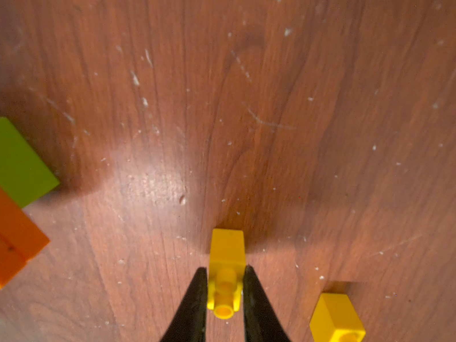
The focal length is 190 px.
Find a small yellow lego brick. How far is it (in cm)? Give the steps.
Location: (336, 326)
Edges: (311, 318), (359, 318)
Apparent size = 359 - 311 = 48 px
Real size ≈ 2.7 cm
Depth = focal length × real size / apparent size = 190 × 2.7 / 48 = 10.7 cm
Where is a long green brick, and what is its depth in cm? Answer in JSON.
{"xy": [11, 157], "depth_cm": 7.6}
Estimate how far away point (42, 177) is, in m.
0.083
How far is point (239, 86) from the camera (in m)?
0.069
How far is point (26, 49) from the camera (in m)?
0.067
